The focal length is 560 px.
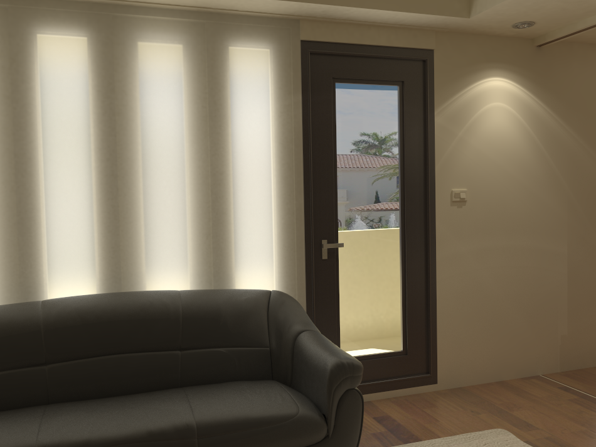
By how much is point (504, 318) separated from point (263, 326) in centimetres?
206

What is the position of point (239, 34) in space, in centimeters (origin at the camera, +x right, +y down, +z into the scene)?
(-37, -119, 349)

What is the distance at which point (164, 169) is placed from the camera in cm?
337

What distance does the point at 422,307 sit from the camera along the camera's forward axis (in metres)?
4.05

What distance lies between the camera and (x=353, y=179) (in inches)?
152

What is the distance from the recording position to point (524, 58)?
4224 mm

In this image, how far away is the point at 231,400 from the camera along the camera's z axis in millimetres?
2679

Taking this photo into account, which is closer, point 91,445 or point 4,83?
point 91,445

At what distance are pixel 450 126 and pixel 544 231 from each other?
116 centimetres

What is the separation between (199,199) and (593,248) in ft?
10.5

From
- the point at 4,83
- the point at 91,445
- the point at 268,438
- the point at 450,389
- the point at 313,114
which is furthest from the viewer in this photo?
the point at 450,389

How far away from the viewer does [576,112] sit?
441cm

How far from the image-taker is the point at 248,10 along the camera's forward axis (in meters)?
3.44

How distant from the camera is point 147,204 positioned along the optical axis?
3351mm

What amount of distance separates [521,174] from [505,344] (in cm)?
130

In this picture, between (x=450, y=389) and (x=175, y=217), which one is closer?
(x=175, y=217)

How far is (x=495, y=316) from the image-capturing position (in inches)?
166

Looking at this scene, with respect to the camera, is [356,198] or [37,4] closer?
[37,4]

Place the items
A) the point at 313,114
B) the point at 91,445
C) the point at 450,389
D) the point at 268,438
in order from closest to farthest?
1. the point at 91,445
2. the point at 268,438
3. the point at 313,114
4. the point at 450,389

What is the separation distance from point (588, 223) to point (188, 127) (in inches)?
128

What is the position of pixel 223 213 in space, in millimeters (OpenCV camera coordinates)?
(-469, -61, 3503)

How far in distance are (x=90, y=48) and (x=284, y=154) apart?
4.32 feet

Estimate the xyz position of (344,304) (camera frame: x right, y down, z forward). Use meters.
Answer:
(0.33, 0.57, 3.88)
